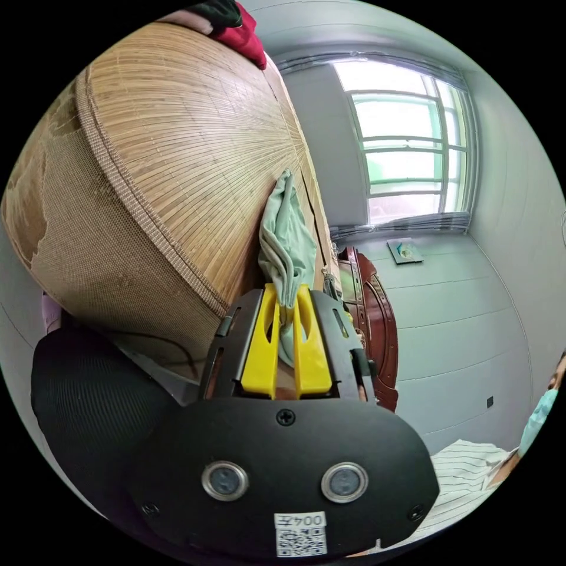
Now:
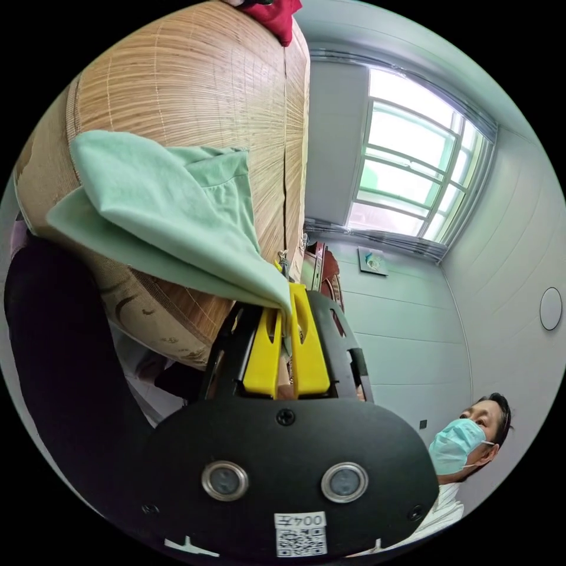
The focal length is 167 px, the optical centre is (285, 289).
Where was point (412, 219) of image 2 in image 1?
[428, 196]
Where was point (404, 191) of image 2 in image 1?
[411, 173]
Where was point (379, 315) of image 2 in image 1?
[426, 302]
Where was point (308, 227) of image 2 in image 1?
[333, 236]
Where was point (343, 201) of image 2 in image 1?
[359, 200]
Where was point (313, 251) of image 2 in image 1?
[345, 258]
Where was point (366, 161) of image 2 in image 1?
[367, 155]
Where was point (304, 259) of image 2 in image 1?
[340, 268]
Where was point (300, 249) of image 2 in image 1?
[334, 259]
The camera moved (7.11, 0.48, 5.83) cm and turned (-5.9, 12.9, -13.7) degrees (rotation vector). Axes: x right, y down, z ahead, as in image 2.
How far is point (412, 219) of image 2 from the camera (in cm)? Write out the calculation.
Match in image 1: (428, 196)
Lens distortion: too large to triangulate
Estimated depth: about 241.5 cm
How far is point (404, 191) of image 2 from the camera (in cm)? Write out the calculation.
Match in image 1: (411, 173)
Lens distortion: too large to triangulate
Estimated depth: about 209.8 cm
